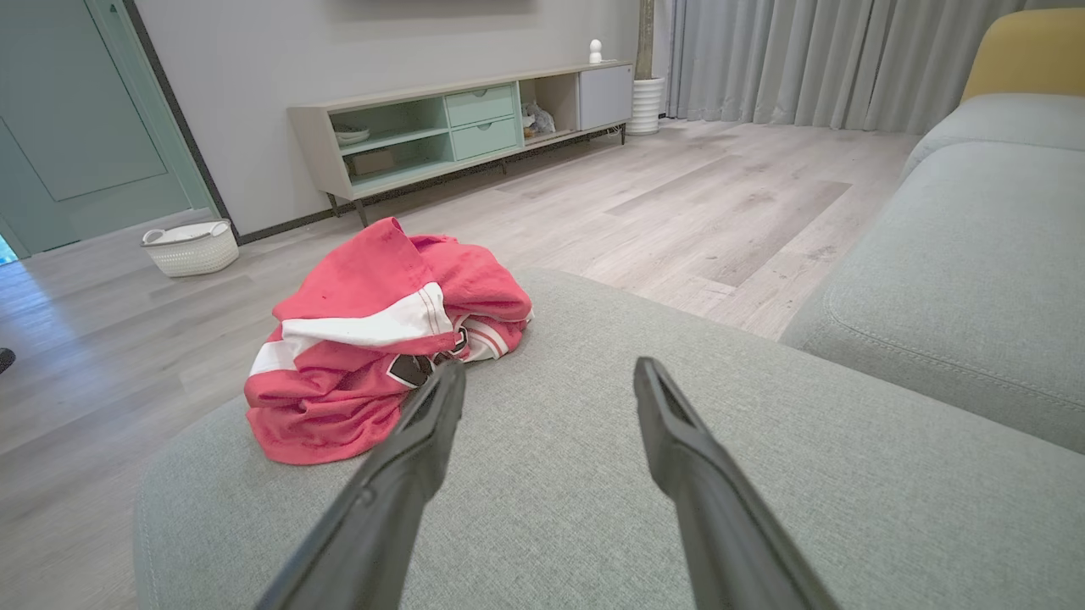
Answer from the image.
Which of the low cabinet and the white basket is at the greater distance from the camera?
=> The low cabinet
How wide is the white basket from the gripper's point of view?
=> 0.21 m
